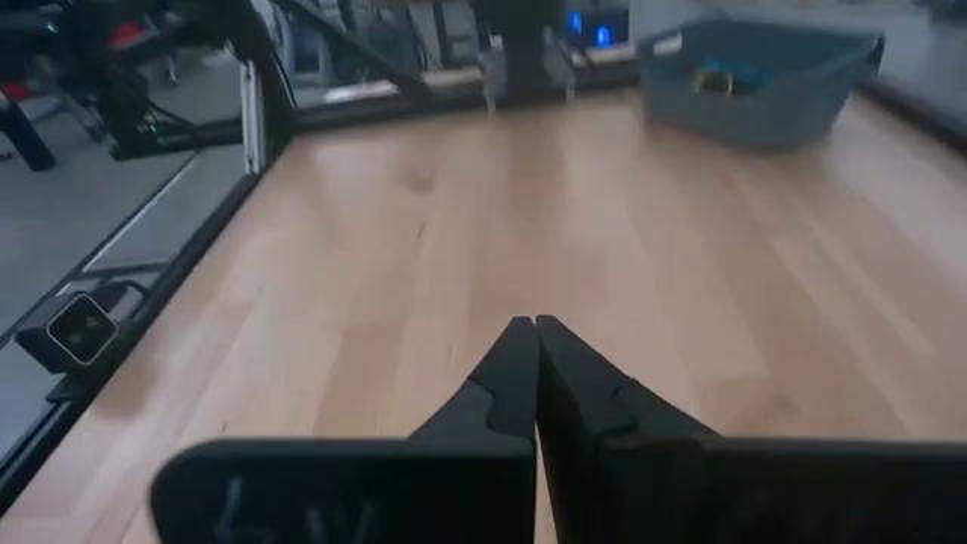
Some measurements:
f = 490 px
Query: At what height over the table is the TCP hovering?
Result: 7 inches
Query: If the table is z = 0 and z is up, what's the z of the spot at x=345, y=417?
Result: 0 inches
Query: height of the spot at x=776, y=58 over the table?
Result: 2 inches
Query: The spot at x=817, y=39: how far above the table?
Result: 3 inches
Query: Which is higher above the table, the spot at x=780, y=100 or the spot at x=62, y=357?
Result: the spot at x=780, y=100
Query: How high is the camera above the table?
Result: 10 inches
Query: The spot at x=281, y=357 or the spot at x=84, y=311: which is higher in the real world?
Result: the spot at x=84, y=311
